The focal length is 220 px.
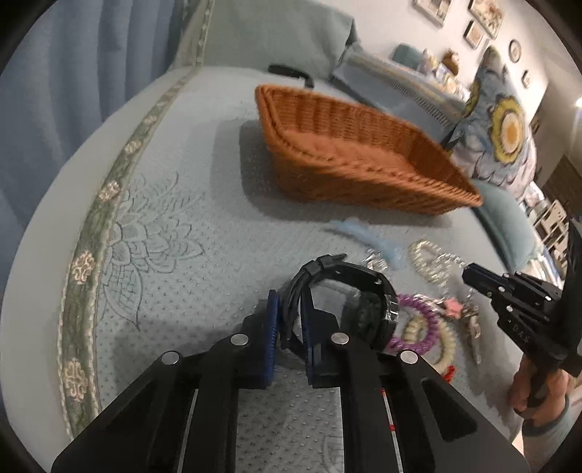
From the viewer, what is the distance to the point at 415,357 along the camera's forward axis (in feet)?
0.206

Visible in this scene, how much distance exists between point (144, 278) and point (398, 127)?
394mm

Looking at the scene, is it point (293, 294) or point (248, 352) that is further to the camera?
point (293, 294)

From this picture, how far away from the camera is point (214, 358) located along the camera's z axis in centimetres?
6.6

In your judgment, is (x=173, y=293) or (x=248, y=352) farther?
(x=173, y=293)

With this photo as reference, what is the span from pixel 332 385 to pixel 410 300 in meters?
0.117

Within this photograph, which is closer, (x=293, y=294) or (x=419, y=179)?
(x=293, y=294)

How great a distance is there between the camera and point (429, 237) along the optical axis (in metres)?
0.229

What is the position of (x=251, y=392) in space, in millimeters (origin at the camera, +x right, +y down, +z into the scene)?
(-22, 84, 102)

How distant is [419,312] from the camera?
0.490ft

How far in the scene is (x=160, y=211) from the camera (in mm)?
161

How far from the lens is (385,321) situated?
108 mm

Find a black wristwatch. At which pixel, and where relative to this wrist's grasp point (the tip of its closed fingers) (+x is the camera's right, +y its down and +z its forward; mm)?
(369, 287), offset (50, -5, 4)

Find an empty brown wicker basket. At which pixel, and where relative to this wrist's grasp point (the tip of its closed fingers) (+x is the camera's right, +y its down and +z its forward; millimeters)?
(364,182), offset (53, -77, 22)

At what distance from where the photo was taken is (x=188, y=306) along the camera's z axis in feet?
0.404

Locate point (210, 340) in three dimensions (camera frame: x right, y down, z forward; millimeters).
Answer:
(-46, 58, 115)

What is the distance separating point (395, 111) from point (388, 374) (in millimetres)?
739

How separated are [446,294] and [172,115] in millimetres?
435

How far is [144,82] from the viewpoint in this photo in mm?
472
